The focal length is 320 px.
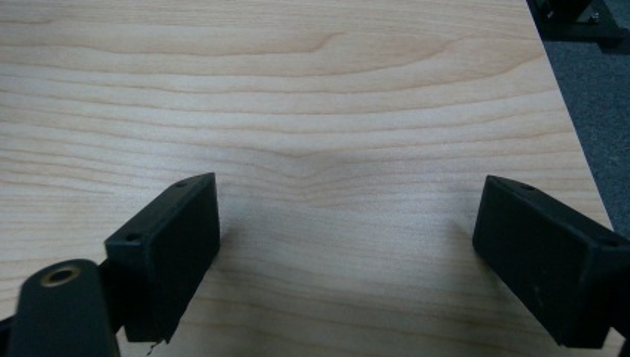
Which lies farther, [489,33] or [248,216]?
[489,33]

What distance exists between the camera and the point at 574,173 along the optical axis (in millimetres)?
113

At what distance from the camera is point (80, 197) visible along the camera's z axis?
110mm

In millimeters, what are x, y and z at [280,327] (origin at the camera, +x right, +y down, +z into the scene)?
(-10, 42, 91)

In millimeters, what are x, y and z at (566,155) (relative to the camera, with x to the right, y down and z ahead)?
(92, -8, 117)

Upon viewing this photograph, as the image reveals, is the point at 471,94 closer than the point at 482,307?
No

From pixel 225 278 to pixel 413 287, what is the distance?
5.7 cm

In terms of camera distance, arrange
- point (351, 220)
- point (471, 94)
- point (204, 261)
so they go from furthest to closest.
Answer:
point (471, 94)
point (351, 220)
point (204, 261)

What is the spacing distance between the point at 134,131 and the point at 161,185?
0.027 meters

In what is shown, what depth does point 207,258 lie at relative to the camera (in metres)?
0.090

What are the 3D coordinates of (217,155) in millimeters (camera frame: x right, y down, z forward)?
(-35, -8, 117)

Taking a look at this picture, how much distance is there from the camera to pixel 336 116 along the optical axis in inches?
4.93

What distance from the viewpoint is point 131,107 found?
0.128 meters

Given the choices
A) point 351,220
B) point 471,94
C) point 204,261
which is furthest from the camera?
point 471,94

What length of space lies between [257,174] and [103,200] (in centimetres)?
5.3

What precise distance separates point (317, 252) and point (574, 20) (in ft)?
4.642

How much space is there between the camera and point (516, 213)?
0.245 feet

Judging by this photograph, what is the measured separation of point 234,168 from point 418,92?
79mm

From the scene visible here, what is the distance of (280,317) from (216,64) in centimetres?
10.5

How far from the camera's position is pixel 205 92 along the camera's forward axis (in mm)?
131

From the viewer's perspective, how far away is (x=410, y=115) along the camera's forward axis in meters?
0.125

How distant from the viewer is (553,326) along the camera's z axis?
2.60 inches
